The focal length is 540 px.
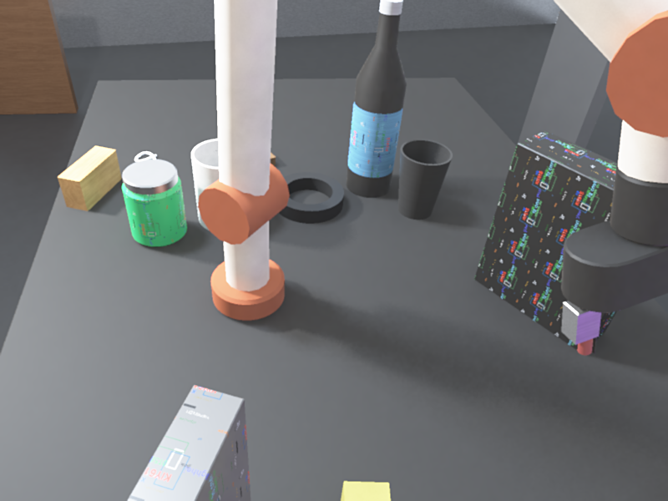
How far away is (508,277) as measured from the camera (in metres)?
0.701

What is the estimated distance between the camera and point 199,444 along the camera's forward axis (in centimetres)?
33.6

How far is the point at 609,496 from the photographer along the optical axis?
0.520 metres

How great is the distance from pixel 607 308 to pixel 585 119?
204.1cm

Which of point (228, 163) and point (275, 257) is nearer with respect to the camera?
point (228, 163)

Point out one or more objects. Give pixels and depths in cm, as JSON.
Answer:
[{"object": "cup", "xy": [421, 176], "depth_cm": 79.2}, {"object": "bottle", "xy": [377, 109], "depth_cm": 79.3}, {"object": "block", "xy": [90, 178], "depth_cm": 80.3}, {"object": "jar", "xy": [154, 202], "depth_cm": 70.6}]

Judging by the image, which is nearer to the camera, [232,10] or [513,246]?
[232,10]

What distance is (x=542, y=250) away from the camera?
64.5cm

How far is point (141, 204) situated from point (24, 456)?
32.5cm

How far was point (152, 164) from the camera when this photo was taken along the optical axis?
2.406 ft

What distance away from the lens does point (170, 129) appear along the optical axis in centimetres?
102.6

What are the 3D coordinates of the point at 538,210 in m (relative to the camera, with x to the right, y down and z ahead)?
(0.240, -0.046, 0.628)

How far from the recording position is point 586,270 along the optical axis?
37.3 cm

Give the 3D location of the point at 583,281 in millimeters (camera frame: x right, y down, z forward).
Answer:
(177, 22, 380)

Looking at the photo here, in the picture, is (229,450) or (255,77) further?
(255,77)

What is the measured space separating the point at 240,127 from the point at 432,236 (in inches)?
15.94

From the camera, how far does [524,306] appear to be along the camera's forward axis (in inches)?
27.54

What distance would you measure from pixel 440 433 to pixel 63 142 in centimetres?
253.3
